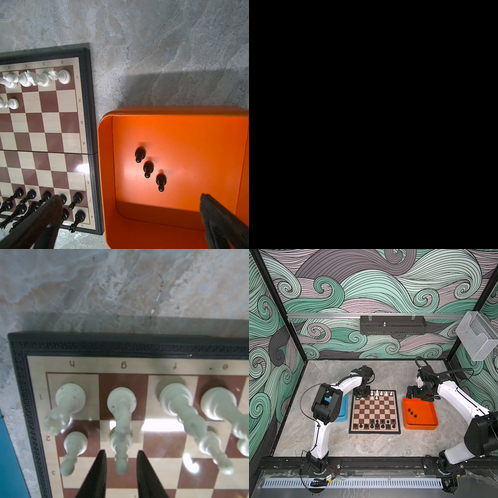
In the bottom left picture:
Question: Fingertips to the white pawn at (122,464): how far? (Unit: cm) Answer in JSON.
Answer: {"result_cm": 1.3}

